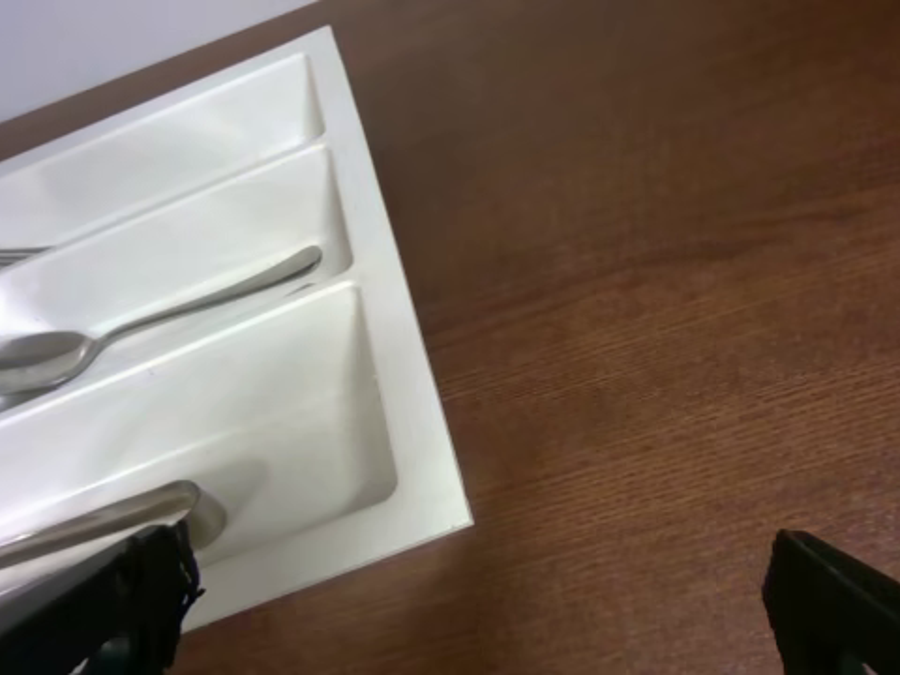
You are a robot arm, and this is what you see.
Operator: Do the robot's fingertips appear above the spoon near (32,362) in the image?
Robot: No.
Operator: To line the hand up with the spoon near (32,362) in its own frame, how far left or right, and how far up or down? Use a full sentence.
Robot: The sideways and vertical offset from the gripper's axis to the spoon near (32,362) is 22.4 cm to the left and 6.9 cm down.
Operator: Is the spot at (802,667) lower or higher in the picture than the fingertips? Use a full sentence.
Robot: In the picture, the spot at (802,667) appears lower than the fingertips.
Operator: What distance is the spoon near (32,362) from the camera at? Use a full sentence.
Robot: The range from the camera to the spoon near (32,362) is 30.7 cm.
